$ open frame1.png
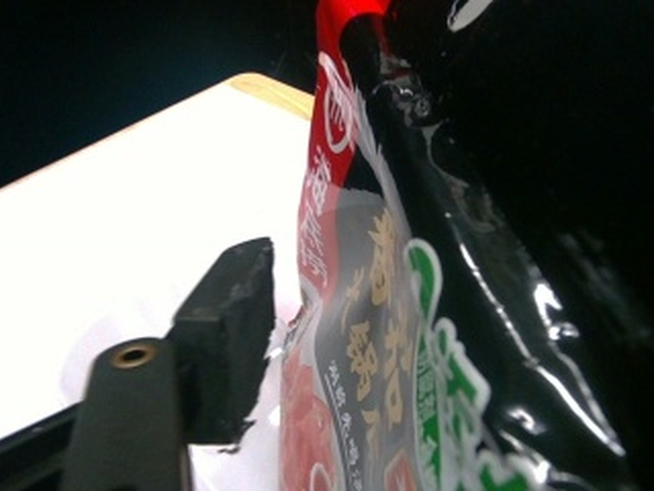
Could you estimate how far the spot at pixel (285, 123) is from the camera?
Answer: approx. 43.8 cm
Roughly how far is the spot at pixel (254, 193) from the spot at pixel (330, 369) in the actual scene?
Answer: approx. 26.1 cm
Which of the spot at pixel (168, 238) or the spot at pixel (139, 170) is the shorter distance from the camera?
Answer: the spot at pixel (168, 238)
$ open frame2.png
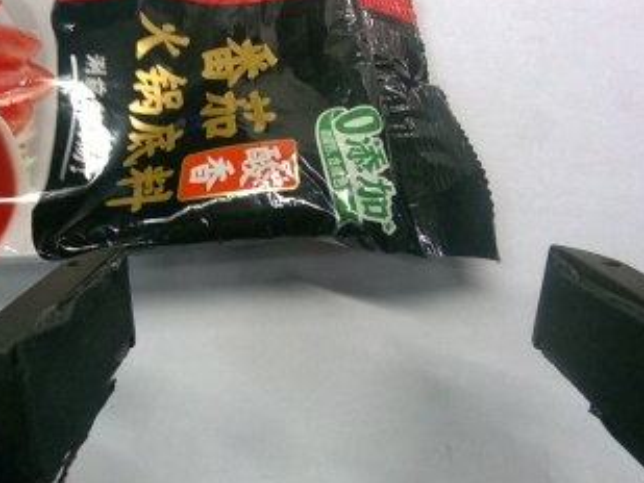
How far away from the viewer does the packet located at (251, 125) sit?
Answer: approx. 13.6 cm
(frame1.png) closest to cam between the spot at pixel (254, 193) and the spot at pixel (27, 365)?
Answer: the spot at pixel (27, 365)
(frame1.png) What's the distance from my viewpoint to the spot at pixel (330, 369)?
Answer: approx. 12.9 cm
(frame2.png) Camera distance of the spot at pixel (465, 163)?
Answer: approx. 15.2 cm
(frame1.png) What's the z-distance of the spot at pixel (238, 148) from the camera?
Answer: approx. 41.6 cm
